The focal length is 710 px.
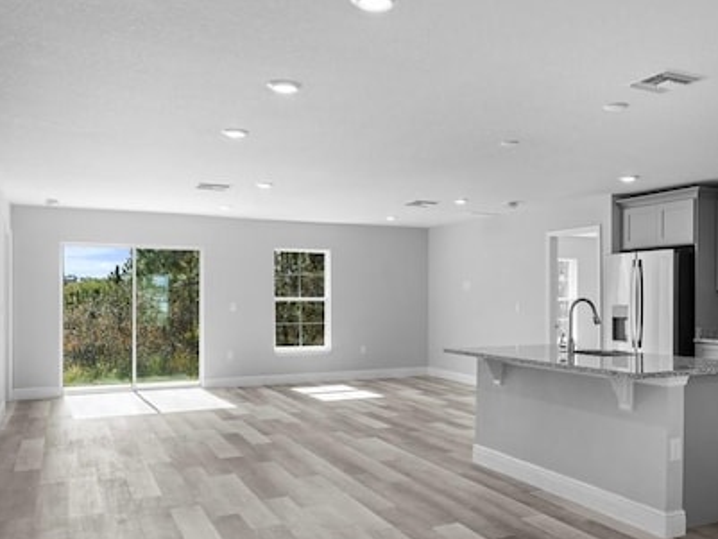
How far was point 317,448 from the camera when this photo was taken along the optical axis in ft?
19.1

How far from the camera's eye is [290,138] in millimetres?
5018

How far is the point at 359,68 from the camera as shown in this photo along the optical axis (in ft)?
11.5

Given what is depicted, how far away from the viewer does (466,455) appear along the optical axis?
5464 millimetres

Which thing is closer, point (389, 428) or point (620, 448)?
point (620, 448)

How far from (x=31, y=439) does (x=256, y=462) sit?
229 cm

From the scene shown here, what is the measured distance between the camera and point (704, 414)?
3.79m

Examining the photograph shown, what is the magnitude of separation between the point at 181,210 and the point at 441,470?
5.52m

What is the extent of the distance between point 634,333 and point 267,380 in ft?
17.3

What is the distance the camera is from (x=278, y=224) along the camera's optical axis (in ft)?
33.9

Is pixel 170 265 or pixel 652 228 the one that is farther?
pixel 170 265

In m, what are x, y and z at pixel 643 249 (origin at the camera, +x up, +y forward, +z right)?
(0.21, 7.14, 2.95)

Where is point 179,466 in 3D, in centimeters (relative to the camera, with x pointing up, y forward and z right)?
(-146, 530, -132)

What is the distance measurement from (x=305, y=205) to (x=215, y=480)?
14.0ft

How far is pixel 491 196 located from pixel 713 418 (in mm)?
4091

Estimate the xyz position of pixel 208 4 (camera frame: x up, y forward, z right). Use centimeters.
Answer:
(101, 281, -57)

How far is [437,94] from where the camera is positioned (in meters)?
3.88

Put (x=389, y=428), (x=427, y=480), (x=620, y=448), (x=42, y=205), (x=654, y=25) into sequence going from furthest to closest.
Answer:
(x=42, y=205)
(x=389, y=428)
(x=427, y=480)
(x=620, y=448)
(x=654, y=25)

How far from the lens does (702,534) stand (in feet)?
11.8

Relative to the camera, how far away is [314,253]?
418 inches

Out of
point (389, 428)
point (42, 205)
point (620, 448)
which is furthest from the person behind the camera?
point (42, 205)

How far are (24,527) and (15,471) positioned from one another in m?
1.38

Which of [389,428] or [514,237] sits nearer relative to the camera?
[389,428]
